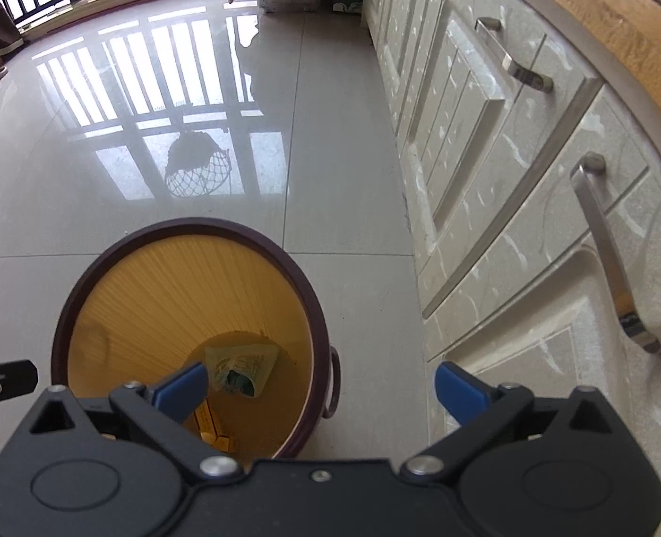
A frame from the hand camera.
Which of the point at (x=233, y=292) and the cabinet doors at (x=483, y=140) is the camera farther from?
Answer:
The point at (x=233, y=292)
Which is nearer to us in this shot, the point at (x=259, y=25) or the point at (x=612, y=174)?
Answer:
The point at (x=612, y=174)
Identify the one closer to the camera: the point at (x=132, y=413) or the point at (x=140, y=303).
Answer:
The point at (x=132, y=413)
